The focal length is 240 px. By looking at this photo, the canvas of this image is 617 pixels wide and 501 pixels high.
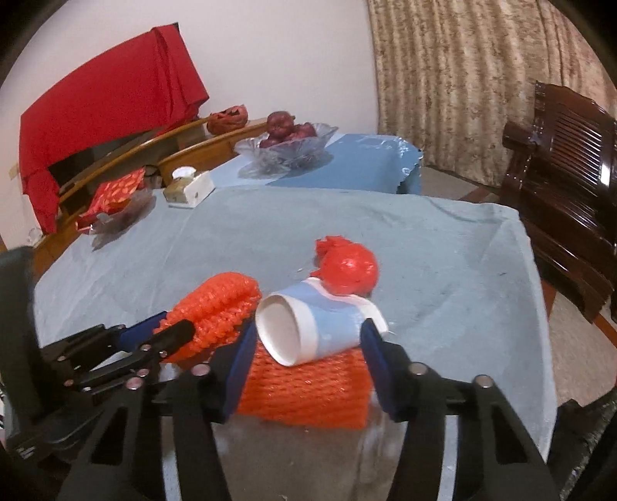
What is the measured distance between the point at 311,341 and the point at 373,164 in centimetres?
51.1

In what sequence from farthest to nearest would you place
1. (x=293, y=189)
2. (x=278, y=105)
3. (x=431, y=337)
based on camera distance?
1. (x=278, y=105)
2. (x=293, y=189)
3. (x=431, y=337)

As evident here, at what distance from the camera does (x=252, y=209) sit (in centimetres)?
39.4

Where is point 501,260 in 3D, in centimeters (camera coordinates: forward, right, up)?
(19.3, 20.9, 0.3)

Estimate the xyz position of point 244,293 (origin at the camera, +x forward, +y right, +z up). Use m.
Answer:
(0.192, -0.054, -0.026)

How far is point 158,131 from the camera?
2.934ft

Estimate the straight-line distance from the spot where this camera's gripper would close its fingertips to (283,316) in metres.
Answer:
0.024

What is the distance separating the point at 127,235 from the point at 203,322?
18.69 inches

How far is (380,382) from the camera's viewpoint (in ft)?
0.273

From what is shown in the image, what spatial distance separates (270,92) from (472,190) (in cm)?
166.7

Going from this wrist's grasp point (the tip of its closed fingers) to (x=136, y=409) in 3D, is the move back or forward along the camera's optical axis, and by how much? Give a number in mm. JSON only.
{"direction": "back", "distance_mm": 79}

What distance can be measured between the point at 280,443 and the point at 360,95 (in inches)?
95.52

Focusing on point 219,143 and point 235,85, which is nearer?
point 219,143

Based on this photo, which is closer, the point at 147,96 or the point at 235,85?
the point at 147,96

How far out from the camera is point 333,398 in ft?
0.417

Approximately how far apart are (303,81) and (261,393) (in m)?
2.005

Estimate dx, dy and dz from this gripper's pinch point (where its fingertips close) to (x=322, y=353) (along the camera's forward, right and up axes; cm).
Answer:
(1.1, 0.8, -2.0)

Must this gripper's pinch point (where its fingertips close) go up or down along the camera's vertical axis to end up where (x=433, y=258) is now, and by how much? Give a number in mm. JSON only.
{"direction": "up", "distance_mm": 41}

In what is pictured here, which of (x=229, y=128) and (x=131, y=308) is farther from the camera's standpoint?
(x=229, y=128)

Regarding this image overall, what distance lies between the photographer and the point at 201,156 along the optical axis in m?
1.054

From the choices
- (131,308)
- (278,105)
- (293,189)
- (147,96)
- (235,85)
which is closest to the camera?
(131,308)

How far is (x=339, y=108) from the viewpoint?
1.755 m

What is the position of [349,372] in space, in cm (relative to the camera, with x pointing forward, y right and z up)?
(13.8, 2.6, -6.9)

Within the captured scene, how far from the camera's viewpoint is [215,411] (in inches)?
2.44

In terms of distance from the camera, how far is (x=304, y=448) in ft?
0.408

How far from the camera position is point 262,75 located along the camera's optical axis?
127.3 centimetres

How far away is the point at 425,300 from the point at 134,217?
26.76 inches
